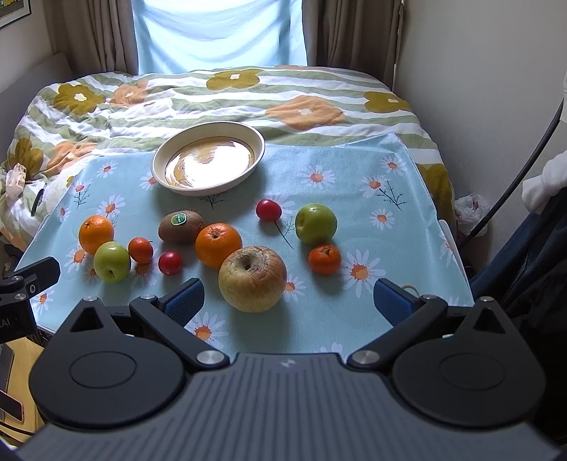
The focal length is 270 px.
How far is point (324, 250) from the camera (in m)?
0.312
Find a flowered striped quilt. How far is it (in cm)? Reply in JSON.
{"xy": [109, 114], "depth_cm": 100.4}
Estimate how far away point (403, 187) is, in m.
0.426
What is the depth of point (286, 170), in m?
0.450
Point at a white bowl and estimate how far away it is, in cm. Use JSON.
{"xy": [247, 135], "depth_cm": 48.0}
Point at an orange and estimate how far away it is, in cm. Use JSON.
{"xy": [217, 240], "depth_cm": 30.2}
